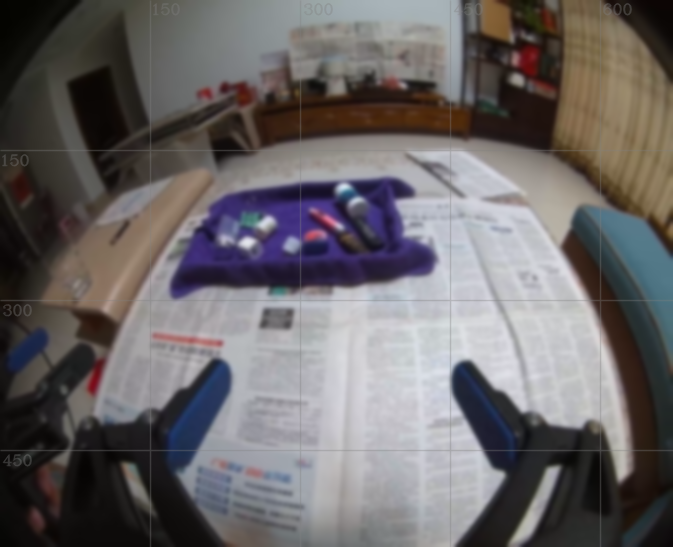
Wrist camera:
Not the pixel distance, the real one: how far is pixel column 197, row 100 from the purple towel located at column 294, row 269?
approximately 278.6 cm
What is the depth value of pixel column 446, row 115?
approximately 169.7 cm
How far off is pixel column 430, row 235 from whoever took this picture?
approximately 38.8 cm
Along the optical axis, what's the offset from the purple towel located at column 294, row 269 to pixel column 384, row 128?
approximately 153.5 cm
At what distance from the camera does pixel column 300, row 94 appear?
approximately 168.5 cm
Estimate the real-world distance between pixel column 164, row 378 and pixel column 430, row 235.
approximately 43.9 cm
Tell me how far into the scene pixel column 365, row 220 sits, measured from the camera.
approximately 39.8 cm
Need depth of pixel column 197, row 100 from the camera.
approximately 182.3 cm
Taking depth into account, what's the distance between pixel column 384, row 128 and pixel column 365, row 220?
approximately 193.9 cm
